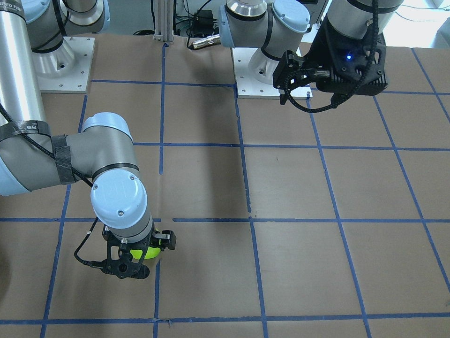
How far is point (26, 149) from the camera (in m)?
0.49
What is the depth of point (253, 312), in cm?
75.1
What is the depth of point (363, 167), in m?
0.96
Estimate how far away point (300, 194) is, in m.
0.91
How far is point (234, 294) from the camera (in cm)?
77.1
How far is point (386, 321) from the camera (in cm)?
75.6
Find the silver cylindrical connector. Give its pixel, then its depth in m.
(209, 40), 1.173 m
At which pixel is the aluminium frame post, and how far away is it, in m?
(163, 9), 1.089 m
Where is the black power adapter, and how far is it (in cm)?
(204, 19), 222.9 cm
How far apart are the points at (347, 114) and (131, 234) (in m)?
0.86
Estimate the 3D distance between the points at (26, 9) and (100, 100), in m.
0.31
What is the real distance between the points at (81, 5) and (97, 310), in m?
0.72
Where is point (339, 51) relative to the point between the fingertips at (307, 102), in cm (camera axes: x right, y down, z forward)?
-1.9, -3.1, -16.3
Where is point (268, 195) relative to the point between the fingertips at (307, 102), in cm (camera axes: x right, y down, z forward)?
0.9, 18.9, 31.8
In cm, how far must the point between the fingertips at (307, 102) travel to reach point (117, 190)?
37.0
